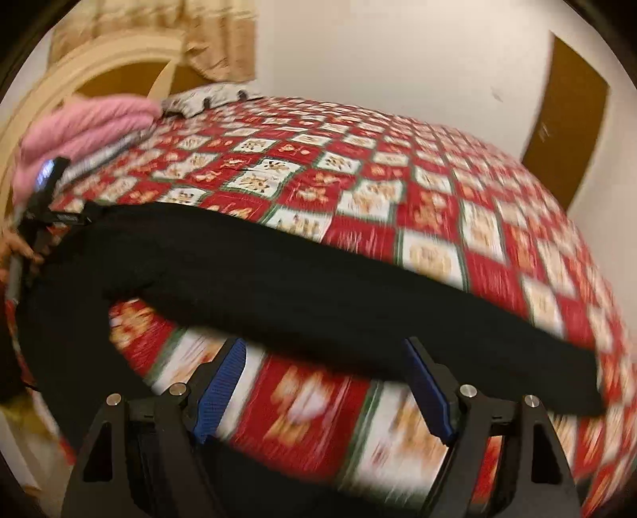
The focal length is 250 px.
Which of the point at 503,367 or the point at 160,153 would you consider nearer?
the point at 503,367

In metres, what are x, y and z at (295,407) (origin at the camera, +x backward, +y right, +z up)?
(-0.152, -0.018, -0.092)

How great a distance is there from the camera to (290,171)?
398 mm

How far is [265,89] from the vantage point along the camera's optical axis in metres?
1.599

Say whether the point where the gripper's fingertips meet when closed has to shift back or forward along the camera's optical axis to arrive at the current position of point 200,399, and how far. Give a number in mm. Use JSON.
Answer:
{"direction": "back", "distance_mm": 62}

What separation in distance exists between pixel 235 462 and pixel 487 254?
35.9 centimetres

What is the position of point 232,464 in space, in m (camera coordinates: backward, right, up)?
(-0.116, -0.058, -0.123)

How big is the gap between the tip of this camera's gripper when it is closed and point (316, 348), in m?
0.045

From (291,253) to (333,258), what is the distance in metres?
0.042

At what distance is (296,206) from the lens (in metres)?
0.321

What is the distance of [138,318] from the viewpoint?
0.179 m

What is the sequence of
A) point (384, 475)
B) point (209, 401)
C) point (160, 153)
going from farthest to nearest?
point (160, 153)
point (384, 475)
point (209, 401)

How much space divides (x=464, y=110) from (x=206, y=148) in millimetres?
2123

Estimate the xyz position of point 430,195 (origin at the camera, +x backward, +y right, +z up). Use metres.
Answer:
(-0.372, 0.187, 0.135)

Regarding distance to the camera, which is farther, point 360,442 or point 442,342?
point 442,342

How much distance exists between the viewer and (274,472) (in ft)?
0.384

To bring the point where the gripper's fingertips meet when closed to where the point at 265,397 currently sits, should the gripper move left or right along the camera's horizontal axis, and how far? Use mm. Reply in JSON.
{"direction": "left", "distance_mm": 41}

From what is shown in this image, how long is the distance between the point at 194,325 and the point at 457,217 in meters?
0.374

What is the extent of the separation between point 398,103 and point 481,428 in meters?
2.268

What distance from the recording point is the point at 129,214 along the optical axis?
27.1 centimetres

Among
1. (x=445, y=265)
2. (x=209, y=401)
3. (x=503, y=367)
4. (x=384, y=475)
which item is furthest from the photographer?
(x=445, y=265)

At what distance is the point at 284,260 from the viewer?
9.22 inches

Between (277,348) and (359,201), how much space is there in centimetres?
25.2

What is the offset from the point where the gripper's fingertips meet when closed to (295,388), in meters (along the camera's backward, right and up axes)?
(-0.032, -0.019, -0.045)

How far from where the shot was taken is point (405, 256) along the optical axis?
26.1 cm

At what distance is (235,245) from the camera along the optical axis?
0.793 feet
